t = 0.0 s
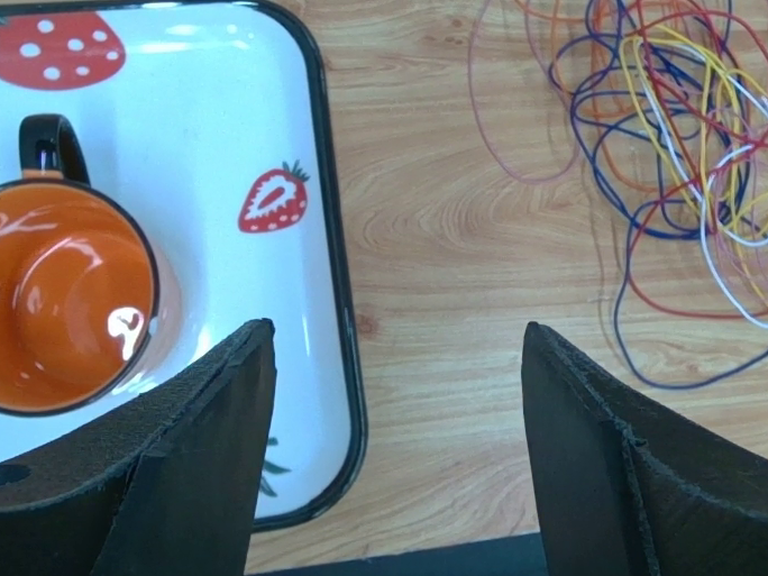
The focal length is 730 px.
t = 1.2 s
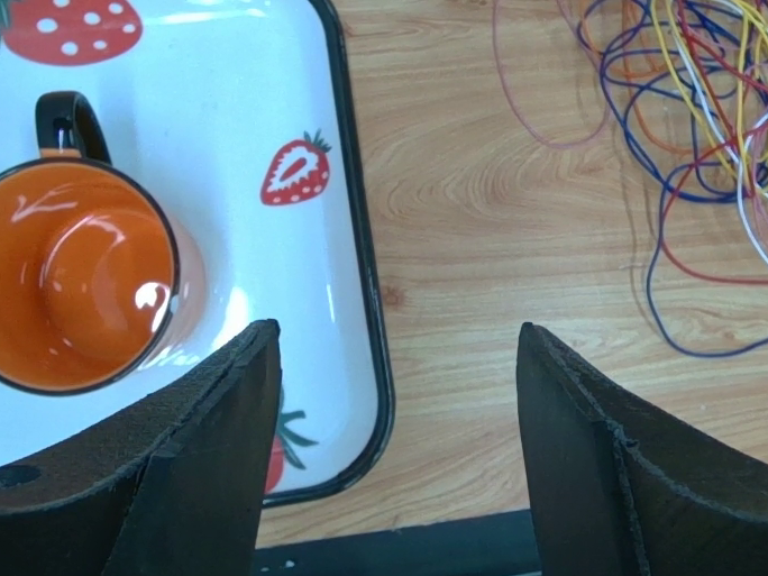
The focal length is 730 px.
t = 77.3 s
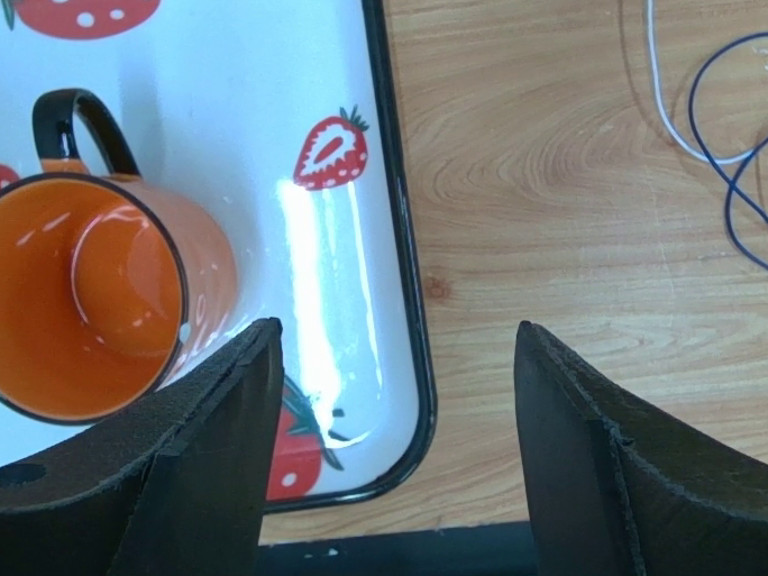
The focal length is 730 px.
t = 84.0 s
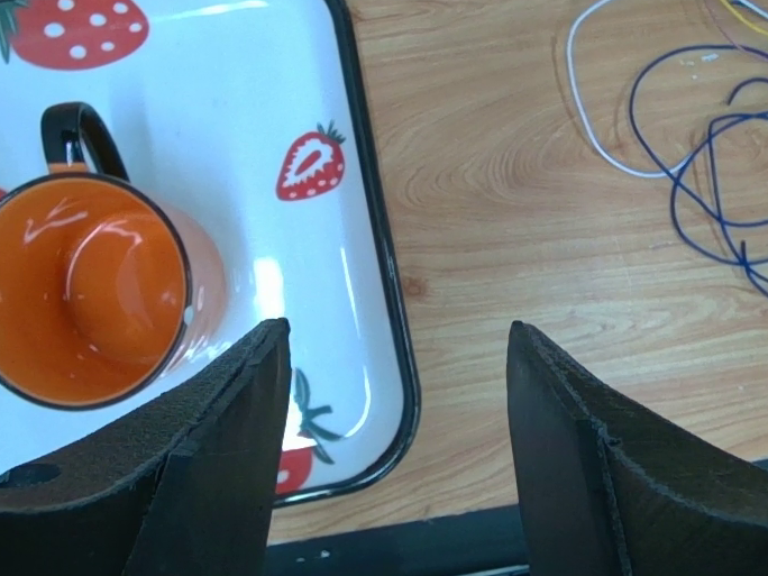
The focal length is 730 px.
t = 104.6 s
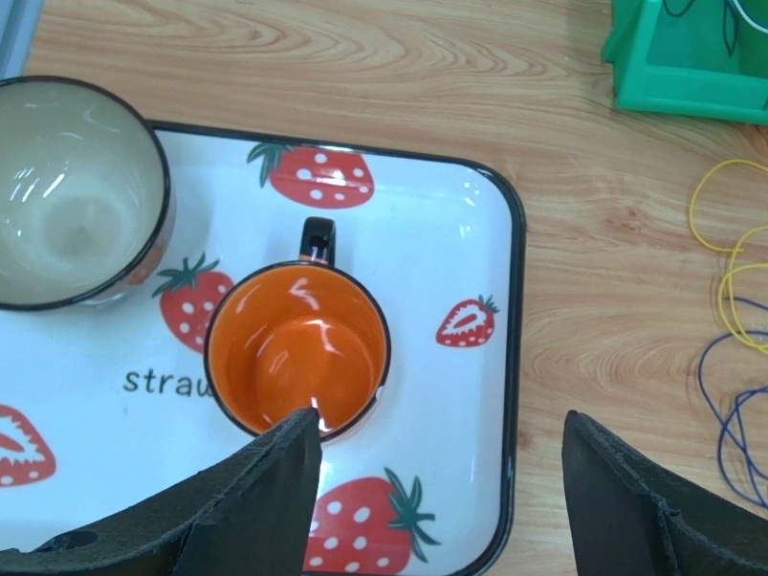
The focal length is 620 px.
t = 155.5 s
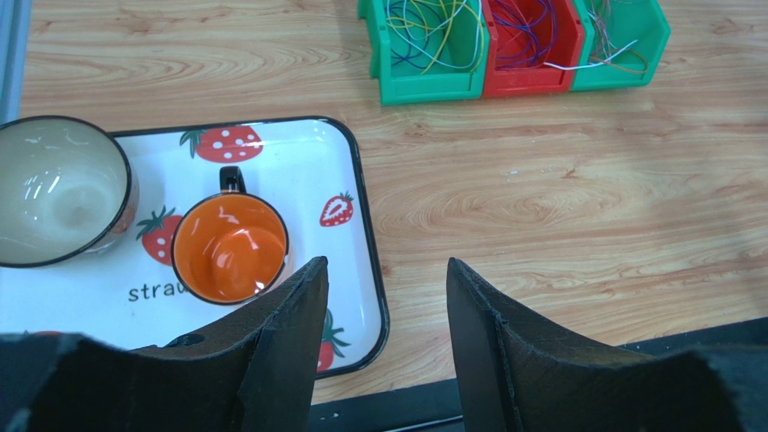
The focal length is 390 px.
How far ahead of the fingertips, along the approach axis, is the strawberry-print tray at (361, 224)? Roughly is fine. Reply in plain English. 174 mm along the approach axis.
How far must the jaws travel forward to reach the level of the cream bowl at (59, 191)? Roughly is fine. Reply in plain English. Around 162 mm to go.
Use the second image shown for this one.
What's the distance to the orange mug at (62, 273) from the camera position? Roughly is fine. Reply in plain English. Roughly 344 mm.
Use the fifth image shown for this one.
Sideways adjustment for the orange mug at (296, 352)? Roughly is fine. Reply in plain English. Just about 89 mm left.
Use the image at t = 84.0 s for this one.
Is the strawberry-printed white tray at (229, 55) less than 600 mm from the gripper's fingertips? yes
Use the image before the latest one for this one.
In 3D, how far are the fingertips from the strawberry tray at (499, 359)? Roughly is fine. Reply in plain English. That's about 245 mm.
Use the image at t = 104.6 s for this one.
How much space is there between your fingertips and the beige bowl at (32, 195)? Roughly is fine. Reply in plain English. About 326 mm straight-line.
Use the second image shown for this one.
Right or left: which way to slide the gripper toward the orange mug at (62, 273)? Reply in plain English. It's left for the orange mug at (62, 273).
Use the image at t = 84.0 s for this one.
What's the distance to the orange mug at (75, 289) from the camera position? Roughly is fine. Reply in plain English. Somewhere near 349 mm.
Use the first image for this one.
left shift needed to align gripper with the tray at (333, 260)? yes
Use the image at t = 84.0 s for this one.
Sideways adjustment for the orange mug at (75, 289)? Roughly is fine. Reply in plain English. Something like 157 mm left.
